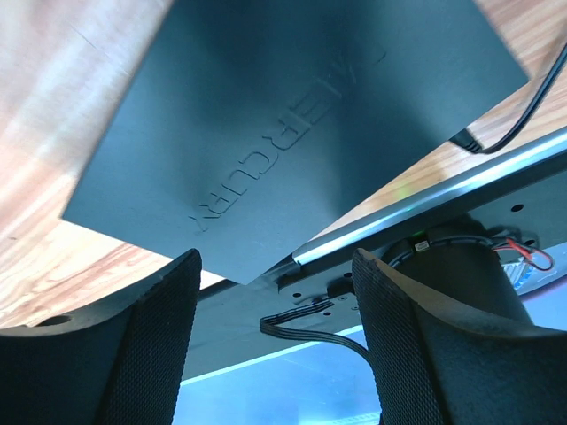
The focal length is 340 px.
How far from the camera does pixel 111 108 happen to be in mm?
138

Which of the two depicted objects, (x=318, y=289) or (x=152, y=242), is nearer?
(x=152, y=242)

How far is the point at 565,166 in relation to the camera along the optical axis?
16.3cm

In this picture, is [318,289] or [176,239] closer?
[176,239]

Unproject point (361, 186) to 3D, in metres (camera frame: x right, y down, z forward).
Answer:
(0.035, -0.010, 0.145)

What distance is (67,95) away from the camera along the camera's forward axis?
13.3cm

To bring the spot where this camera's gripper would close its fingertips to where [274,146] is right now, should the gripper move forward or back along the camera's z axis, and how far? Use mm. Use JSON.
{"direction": "back", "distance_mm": 23}

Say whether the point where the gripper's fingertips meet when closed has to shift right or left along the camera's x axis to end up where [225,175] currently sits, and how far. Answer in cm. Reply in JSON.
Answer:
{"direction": "left", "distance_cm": 2.0}

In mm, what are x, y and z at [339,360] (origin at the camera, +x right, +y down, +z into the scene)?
(66, 164, 373)

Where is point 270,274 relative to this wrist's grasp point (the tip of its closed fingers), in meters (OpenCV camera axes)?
(-0.005, 0.022, 0.083)

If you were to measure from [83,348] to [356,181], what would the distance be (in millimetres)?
112

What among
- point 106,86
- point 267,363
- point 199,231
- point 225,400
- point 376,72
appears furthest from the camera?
point 225,400

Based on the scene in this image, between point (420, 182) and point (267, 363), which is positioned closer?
point (420, 182)

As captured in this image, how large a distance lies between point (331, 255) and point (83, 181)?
5.72 inches

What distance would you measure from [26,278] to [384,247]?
23.6cm

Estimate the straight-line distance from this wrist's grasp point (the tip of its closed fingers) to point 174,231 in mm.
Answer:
51

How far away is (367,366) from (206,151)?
1.161 ft

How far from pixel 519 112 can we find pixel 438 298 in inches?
4.19

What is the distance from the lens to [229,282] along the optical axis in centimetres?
24.4

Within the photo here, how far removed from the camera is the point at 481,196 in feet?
0.590

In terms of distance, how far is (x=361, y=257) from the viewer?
14.2 cm

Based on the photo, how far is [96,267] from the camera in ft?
0.736

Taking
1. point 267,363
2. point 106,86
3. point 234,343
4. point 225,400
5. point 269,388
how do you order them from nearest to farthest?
1. point 106,86
2. point 234,343
3. point 267,363
4. point 269,388
5. point 225,400

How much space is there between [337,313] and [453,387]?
21.5cm

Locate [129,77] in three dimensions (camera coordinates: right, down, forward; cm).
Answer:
(-5.7, -5.0, 12.9)

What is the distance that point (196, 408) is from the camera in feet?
1.669

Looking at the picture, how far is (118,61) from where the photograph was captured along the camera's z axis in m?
0.124
